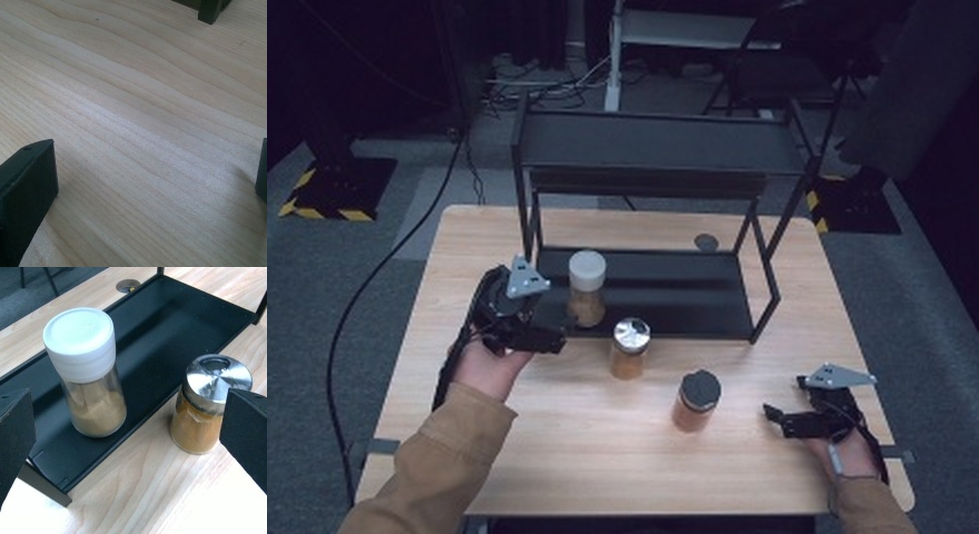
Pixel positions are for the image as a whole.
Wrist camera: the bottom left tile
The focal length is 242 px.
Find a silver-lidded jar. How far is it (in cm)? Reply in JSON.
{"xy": [207, 403], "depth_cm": 20.7}
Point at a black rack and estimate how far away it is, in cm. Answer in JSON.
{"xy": [184, 317], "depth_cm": 40.5}
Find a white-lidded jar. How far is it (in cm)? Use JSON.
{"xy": [88, 372], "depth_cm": 20.3}
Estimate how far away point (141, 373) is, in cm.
34.5
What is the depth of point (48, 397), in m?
0.337
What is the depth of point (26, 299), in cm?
222.7
